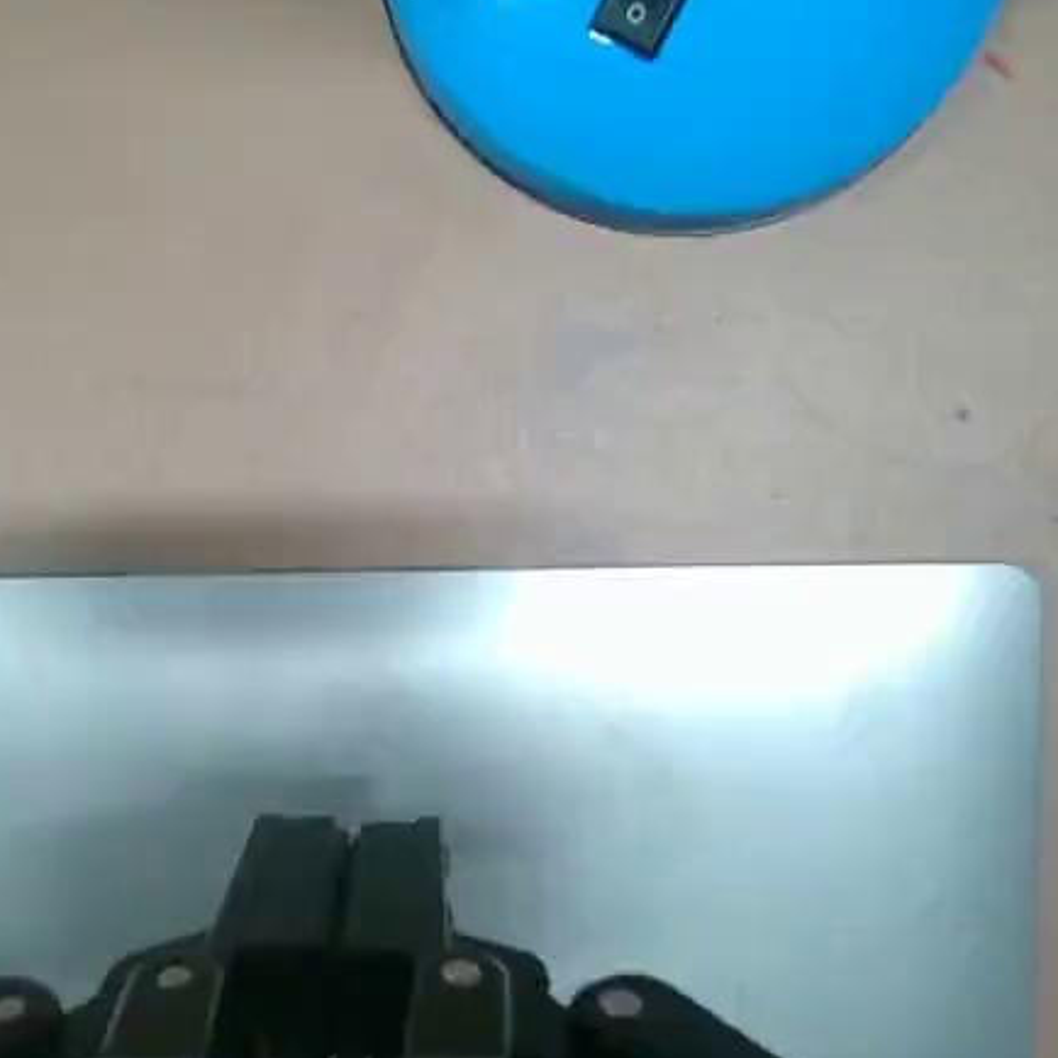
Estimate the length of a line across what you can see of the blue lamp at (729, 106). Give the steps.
True size ≈ 10.8 cm
Endpoints: (435, 106), (937, 106)
Apparent size = 937 - 435 = 502 px
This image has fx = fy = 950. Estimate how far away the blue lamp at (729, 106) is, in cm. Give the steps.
Depth = focal length × true size / apparent size = 950 × 10.8 / 502 = 20.4 cm
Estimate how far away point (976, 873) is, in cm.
21.7
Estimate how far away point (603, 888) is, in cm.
22.0
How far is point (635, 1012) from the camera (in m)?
0.10
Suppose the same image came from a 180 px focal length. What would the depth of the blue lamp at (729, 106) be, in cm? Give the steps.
Depth = focal length × true size / apparent size = 180 × 10.8 / 502 = 3.9 cm
